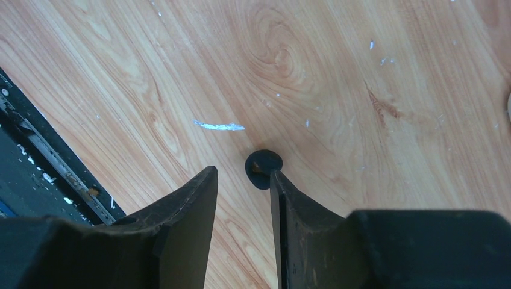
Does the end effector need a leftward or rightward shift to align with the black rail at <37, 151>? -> Left!
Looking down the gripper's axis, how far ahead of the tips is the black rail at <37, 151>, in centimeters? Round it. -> 4 centimeters in the pointing direction.
